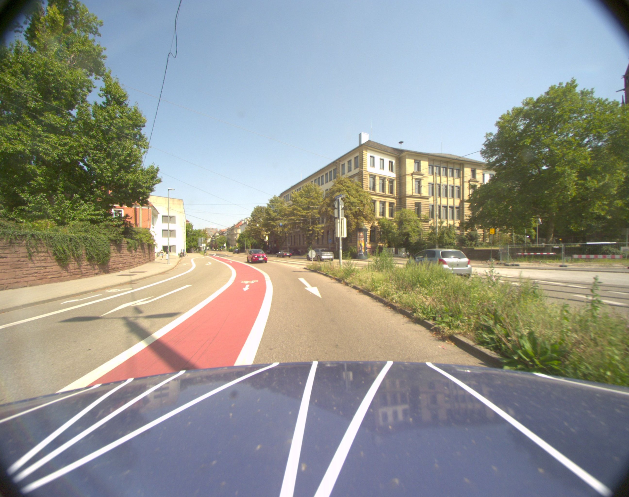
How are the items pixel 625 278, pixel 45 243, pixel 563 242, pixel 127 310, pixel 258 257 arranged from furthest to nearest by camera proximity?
pixel 563 242, pixel 258 257, pixel 625 278, pixel 45 243, pixel 127 310

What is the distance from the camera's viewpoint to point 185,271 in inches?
754

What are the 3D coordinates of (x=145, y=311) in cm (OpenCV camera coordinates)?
(-510, 180, 660)

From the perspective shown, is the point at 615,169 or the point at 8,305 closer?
the point at 8,305

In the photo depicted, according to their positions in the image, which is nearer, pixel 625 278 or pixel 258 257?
pixel 625 278

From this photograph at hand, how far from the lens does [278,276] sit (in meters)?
13.7

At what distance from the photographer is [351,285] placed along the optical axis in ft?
28.1

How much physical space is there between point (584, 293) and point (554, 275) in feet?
22.7

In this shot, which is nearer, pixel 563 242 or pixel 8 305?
pixel 8 305

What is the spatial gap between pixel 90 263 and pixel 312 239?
3346 cm

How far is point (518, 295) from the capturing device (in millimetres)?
4887

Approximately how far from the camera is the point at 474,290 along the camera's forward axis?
14.9 ft

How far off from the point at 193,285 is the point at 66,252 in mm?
6713

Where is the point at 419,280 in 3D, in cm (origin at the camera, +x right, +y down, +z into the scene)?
(276, 79, 586)

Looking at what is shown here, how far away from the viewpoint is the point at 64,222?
1670cm

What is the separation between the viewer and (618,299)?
23.0 feet

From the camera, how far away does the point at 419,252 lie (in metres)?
32.2

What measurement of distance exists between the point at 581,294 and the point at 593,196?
2626cm

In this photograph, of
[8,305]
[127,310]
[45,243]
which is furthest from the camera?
[45,243]

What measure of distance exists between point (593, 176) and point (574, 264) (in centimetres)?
925

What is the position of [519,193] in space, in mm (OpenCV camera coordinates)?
(25332, -7167, 27474)

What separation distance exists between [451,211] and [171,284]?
50189 millimetres

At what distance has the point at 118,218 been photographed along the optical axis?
20.8m
